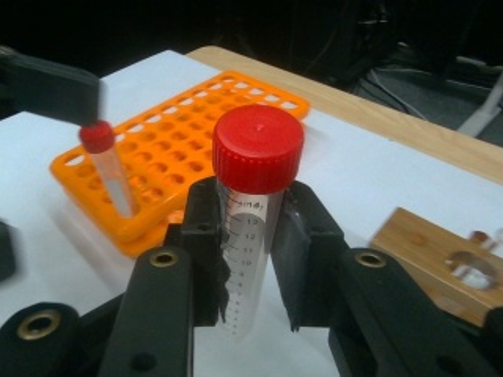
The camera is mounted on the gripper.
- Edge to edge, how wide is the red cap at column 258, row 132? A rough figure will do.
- 17 mm
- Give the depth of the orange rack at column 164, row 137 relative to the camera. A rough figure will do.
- 326 mm
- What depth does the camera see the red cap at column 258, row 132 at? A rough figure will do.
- 65 mm
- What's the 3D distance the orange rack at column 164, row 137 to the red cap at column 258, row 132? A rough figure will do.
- 269 mm
